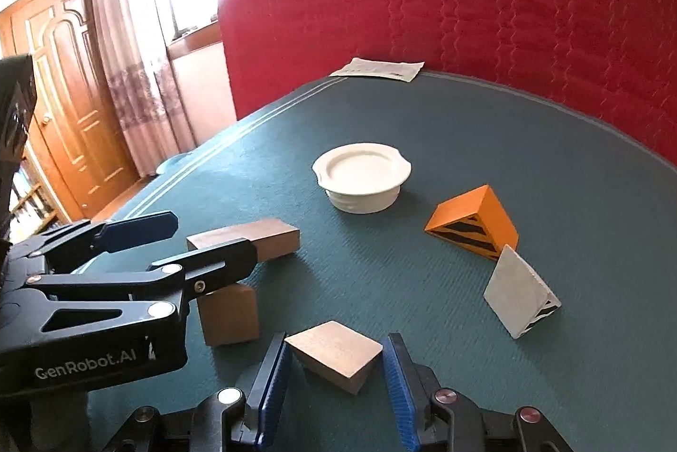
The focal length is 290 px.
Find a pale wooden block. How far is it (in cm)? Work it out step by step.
Location: (333, 350)
Opposite edges: (299, 332), (369, 370)
Apparent span = sqrt((369 - 299)^2 + (370 - 332)^2) = 80 px
Real span ≈ 3.2 cm
Depth = focal length * real span / apparent span = 290 * 3.2 / 80 = 11.6 cm
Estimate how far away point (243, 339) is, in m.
0.138
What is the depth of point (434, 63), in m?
0.414
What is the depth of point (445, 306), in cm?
13.9
